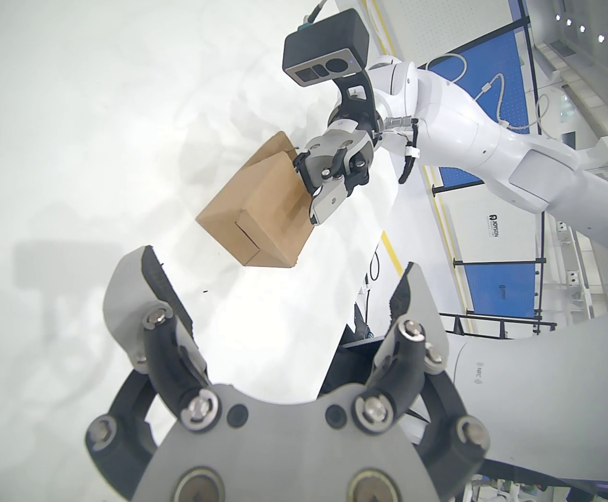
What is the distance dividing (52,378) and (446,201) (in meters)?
3.88

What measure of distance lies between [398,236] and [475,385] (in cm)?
198.3

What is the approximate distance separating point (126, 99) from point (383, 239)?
2007 mm

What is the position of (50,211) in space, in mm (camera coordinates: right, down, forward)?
(-183, -29, 144)

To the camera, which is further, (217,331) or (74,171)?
(217,331)

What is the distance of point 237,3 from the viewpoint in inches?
11.04

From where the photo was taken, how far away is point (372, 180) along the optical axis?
579mm

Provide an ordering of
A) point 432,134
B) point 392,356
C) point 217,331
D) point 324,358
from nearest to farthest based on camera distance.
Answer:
point 392,356, point 217,331, point 432,134, point 324,358

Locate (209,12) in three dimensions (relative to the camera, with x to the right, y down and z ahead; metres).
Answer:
(-0.111, -0.286, 0.250)

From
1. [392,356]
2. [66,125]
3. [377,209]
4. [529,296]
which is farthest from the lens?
[529,296]

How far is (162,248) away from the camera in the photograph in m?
0.20

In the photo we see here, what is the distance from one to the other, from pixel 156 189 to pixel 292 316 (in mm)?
237

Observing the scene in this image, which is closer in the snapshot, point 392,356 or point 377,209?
point 392,356

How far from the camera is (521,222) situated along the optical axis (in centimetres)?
287.3

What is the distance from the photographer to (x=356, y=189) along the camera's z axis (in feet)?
1.68

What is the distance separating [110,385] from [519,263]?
4314 mm

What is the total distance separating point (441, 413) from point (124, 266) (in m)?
0.12

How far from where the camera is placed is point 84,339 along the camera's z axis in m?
0.15

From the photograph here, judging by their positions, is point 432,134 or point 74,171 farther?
point 432,134

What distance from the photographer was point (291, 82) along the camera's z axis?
14.02 inches

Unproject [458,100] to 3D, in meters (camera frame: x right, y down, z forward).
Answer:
(0.200, -0.193, 0.294)

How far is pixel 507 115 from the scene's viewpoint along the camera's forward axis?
7.337ft

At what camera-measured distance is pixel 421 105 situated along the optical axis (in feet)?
0.98
